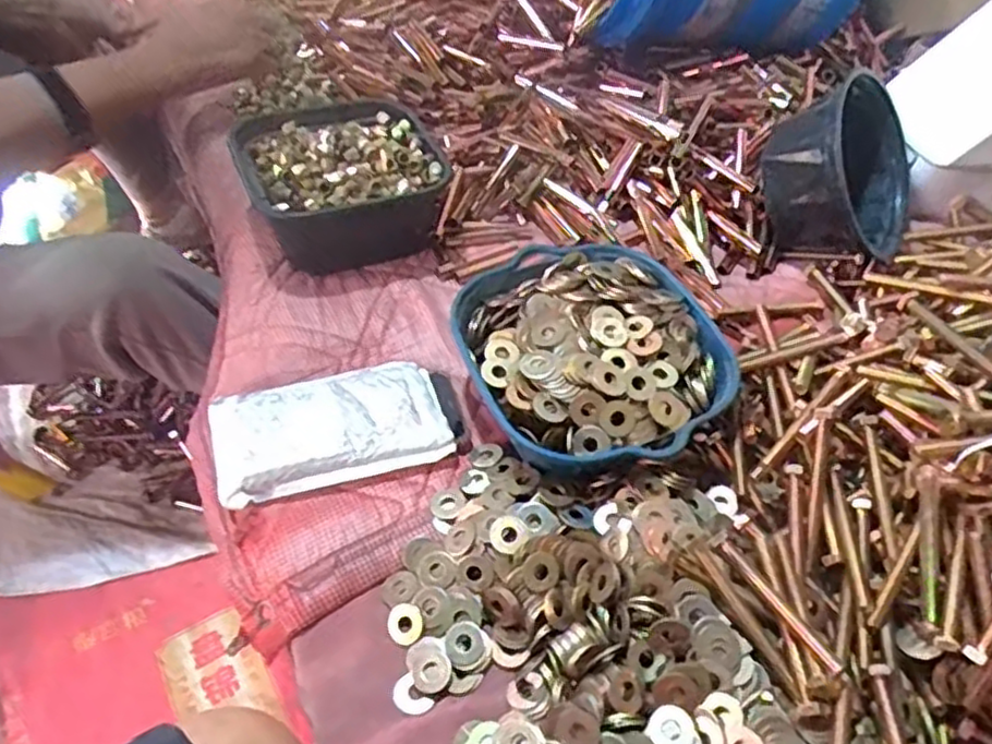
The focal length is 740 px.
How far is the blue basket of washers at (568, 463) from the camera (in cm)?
55.9
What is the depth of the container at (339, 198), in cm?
68.6
